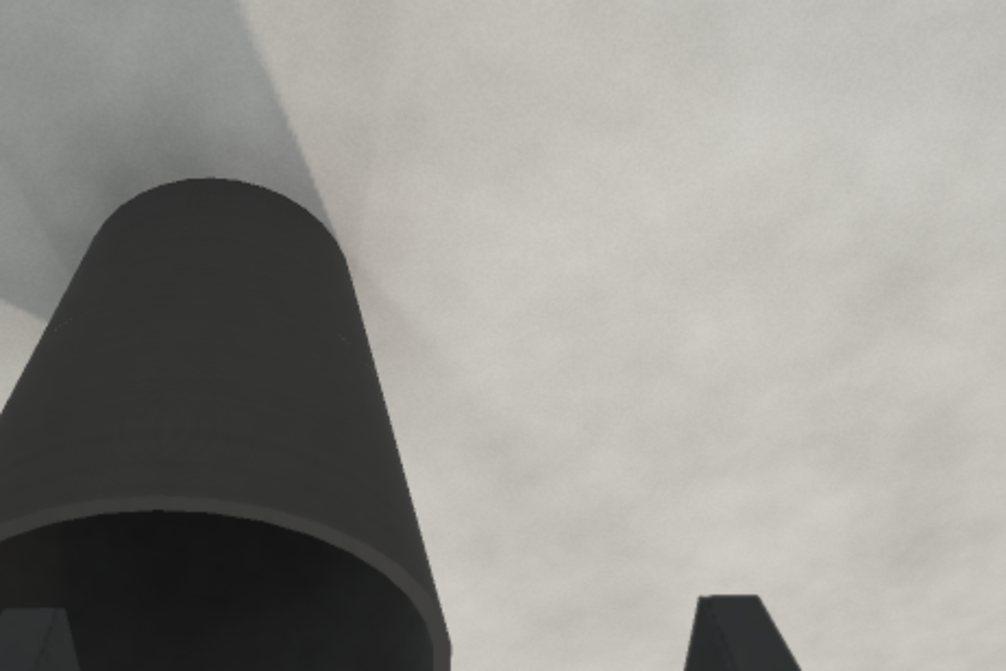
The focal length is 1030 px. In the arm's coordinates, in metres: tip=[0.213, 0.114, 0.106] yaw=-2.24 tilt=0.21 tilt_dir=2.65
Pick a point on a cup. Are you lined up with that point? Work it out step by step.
Cup: at (197, 608)
Going straight down, the gripper lands at: (350, 104)
Offset right in the image ≈ -0.038 m
Offset up in the image ≈ -0.084 m
Image right, in the arm's axes = (cos(yaw), sin(yaw)) = (cos(-2.24), sin(-2.24)) = (-0.620, -0.784)
Image up, in the arm's axes = (-sin(yaw), cos(yaw)) = (0.784, -0.620)
Move = offset right × image right + offset up × image up = -0.038 × (-0.620, -0.784) + (-0.084) × (0.784, -0.620) = (-0.042, 0.082) m
Goal = tip + move = (0.213, 0.114) + (-0.042, 0.082) = (0.171, 0.196) m
Length of the move = √((-0.042)² + 0.082²) = 0.092 m
Lined up (within 0.02 m)? 0.092 ≥ 0.02, so no
